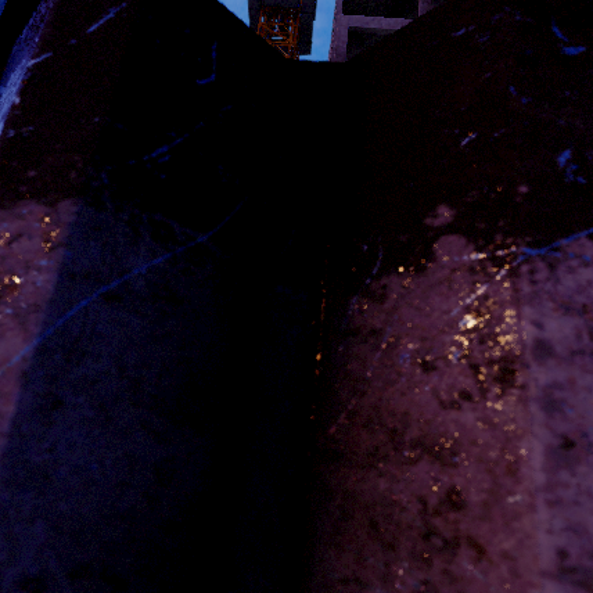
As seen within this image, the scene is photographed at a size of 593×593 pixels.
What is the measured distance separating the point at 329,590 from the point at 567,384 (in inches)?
10.8

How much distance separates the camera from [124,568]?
1.23 feet

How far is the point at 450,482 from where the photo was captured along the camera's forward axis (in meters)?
0.37

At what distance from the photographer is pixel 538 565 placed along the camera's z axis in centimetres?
32

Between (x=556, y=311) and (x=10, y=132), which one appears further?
(x=10, y=132)

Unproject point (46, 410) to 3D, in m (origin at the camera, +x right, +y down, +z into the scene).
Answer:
(-0.21, 0.09, 0.35)

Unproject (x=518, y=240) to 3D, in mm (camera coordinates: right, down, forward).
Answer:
(194, -49, 405)

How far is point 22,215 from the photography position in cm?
39

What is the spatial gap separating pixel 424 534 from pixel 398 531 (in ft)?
0.08

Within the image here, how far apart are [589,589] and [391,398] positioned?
0.62ft

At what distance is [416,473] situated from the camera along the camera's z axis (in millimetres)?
393

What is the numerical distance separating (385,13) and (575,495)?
3101cm

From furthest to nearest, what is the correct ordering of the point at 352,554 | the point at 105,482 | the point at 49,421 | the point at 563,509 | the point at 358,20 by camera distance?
1. the point at 358,20
2. the point at 352,554
3. the point at 105,482
4. the point at 49,421
5. the point at 563,509

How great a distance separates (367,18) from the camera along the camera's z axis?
22.4 meters

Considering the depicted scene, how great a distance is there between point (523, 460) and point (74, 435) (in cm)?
36

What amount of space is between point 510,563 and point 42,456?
36cm

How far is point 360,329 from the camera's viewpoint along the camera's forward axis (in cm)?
48

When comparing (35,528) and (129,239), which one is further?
(129,239)

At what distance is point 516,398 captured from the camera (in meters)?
0.36

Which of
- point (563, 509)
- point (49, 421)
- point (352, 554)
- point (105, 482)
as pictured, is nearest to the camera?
point (563, 509)

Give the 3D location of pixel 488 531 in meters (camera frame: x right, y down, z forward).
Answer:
(0.14, 0.18, 0.34)

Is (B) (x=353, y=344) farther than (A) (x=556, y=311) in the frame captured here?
Yes

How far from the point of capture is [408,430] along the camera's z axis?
410 mm
